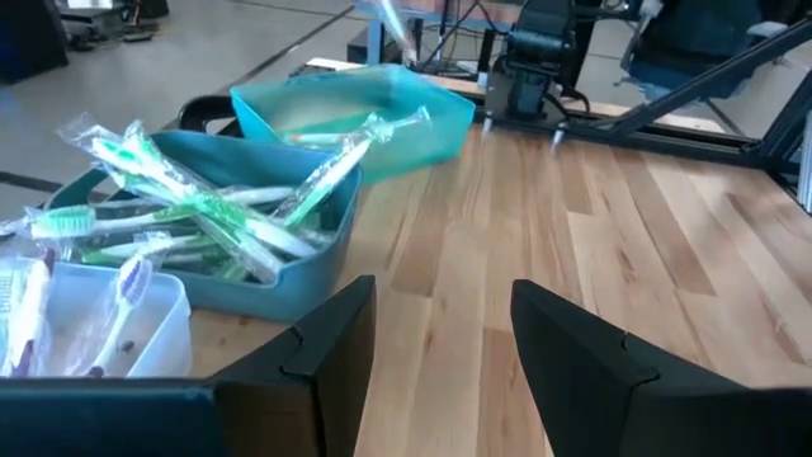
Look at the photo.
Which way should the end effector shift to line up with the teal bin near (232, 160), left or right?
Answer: Hmm, left.
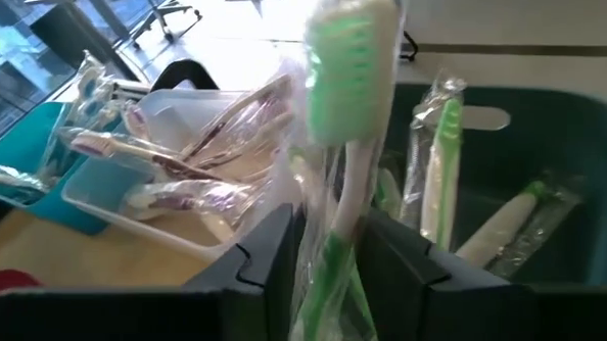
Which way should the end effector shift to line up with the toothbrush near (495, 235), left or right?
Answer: Hmm, right.
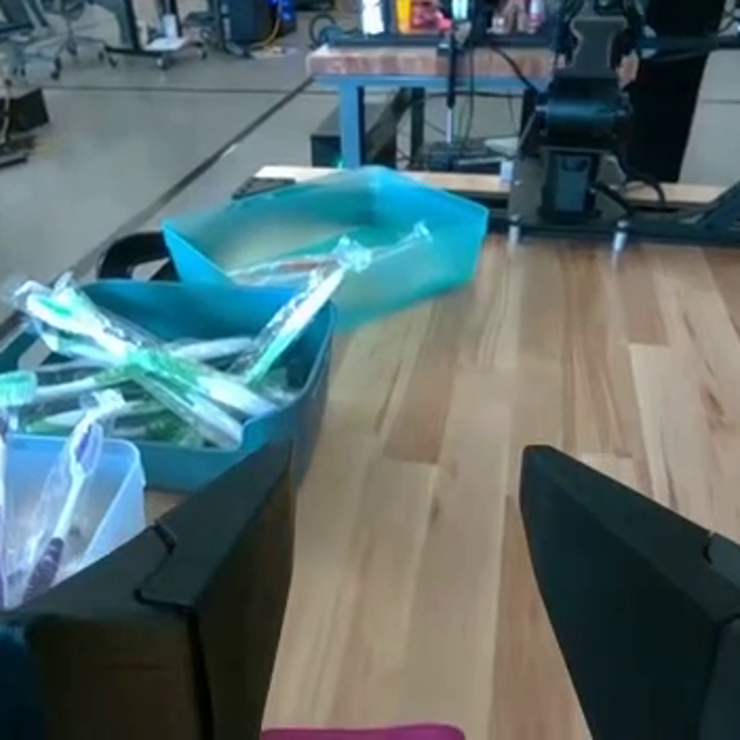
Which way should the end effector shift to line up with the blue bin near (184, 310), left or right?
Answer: Hmm, left.
